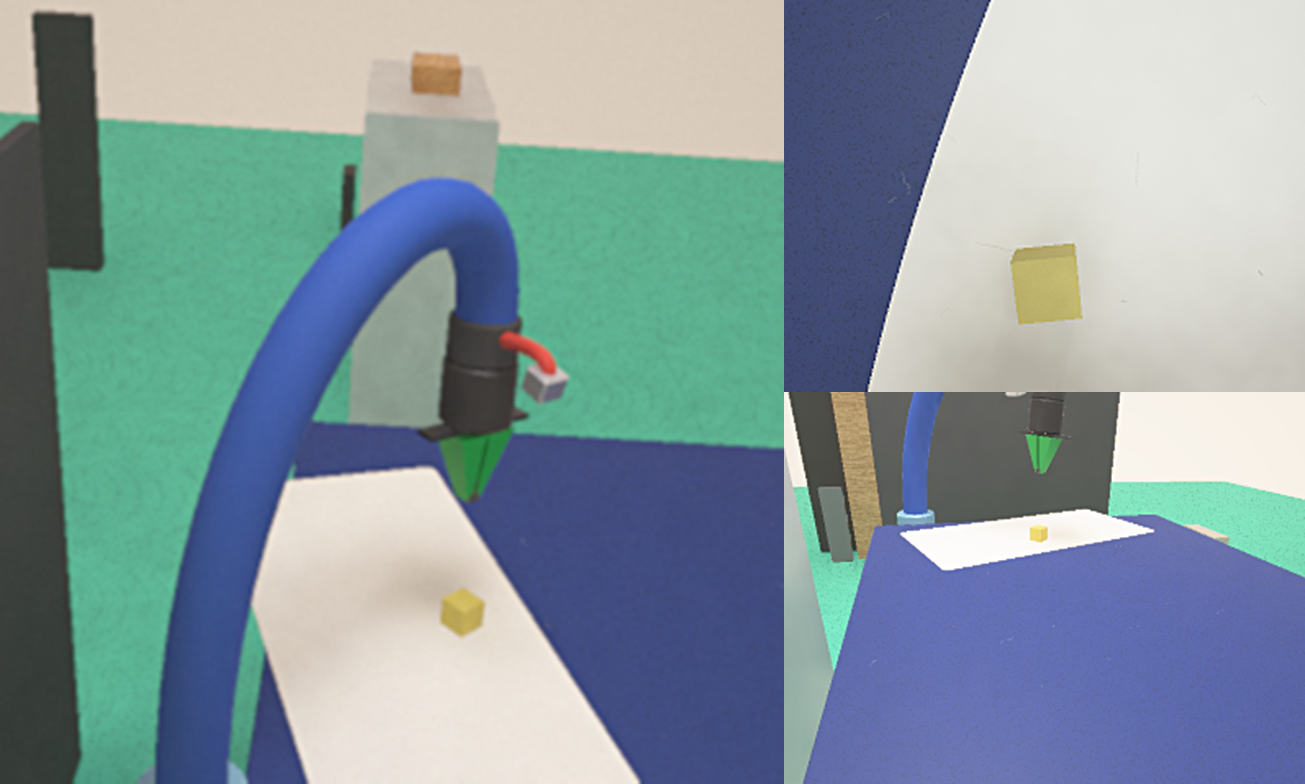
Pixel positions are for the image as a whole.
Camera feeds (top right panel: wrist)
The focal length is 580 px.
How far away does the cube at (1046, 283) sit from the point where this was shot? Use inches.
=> 10.3 in from the camera.
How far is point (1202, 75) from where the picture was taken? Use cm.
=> Close to 27.9 cm.
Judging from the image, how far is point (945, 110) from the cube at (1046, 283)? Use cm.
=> approx 10.0 cm
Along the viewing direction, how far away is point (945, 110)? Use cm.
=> About 28.6 cm from the camera.
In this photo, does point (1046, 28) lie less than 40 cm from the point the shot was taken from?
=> Yes.
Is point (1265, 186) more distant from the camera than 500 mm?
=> No.
